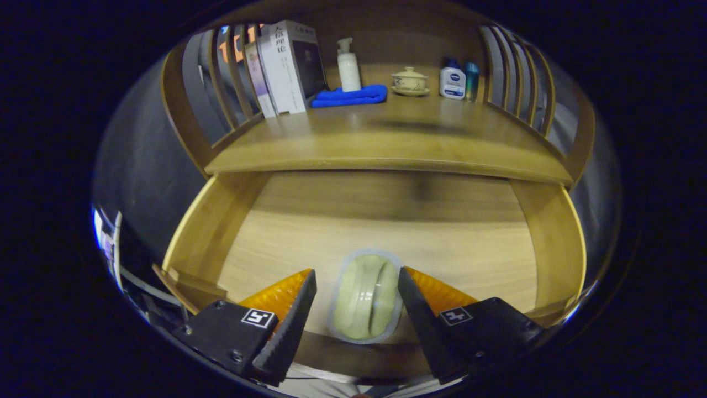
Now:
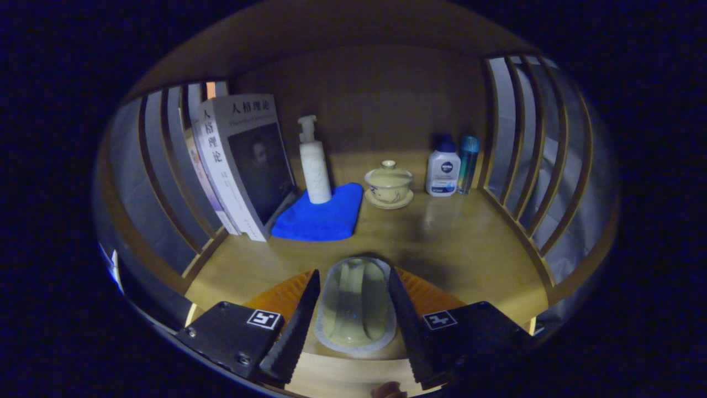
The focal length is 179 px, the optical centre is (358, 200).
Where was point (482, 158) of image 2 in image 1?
[483, 81]
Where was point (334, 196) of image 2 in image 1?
[365, 90]
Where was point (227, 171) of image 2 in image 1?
[289, 56]
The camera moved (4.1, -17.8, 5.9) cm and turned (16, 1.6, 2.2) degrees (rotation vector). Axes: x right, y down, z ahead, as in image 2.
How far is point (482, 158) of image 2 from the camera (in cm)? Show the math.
In image 1: (483, 81)
Lens distortion: too large to triangulate
Estimated depth ~ 28.4 cm
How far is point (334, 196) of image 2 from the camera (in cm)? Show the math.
In image 1: (365, 90)
Lens distortion: too large to triangulate
Estimated depth ~ 33.8 cm
